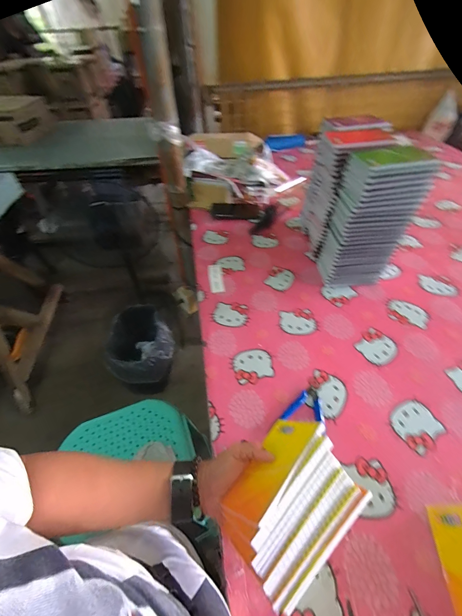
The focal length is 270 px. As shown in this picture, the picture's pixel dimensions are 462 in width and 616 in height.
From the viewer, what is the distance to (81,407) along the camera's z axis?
1455mm

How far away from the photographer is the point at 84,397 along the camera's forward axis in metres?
1.474

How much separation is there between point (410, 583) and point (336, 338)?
1.206 ft

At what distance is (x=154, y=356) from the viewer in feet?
3.906

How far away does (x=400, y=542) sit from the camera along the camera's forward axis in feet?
1.178

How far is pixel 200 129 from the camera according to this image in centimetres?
133.8

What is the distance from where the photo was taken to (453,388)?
1.632ft

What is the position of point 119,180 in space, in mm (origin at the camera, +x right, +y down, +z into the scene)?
(-712, -811, 1737)

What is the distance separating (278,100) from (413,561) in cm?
160.1

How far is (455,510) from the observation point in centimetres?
36.0

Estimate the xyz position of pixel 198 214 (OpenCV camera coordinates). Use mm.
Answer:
(-115, -329, 958)

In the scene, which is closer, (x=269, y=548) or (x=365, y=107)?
(x=269, y=548)

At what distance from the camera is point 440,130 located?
1372 millimetres

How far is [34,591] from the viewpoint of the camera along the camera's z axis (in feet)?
0.476

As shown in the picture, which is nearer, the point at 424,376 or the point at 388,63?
the point at 424,376

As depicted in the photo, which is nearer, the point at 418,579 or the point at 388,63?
the point at 418,579

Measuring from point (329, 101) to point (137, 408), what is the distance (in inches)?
62.27

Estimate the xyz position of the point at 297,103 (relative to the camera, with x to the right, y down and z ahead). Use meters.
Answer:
(0.319, -0.982, 1.308)

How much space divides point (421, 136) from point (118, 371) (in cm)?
187.7

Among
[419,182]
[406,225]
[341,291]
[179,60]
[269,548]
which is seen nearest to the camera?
[269,548]

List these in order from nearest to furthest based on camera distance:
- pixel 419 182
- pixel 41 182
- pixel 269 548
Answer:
pixel 269 548, pixel 419 182, pixel 41 182

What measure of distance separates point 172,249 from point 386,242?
4.399 ft

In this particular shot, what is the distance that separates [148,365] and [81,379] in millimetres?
585
